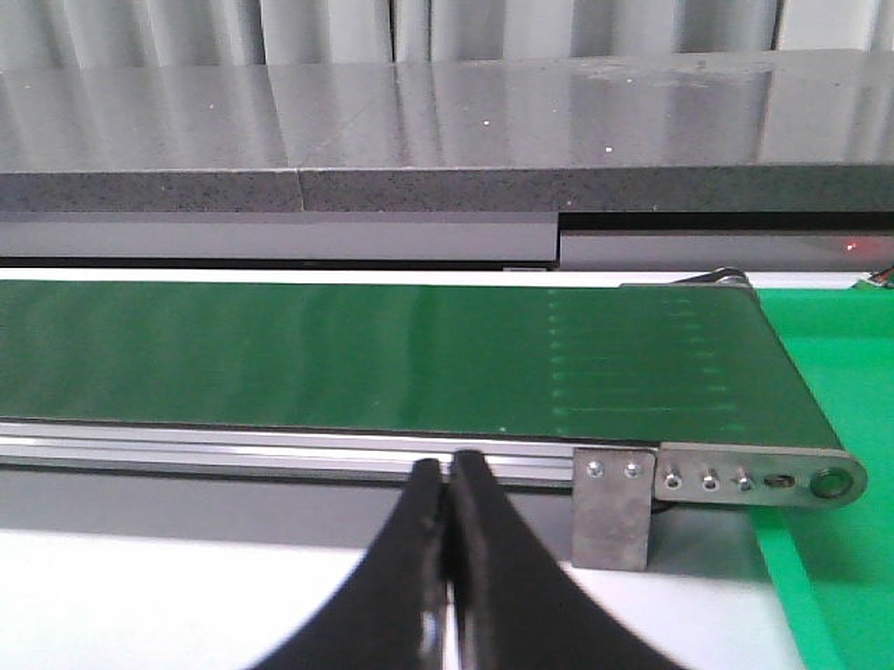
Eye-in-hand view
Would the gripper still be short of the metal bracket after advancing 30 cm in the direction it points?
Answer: No
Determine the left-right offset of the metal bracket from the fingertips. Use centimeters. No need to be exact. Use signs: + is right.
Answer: +7
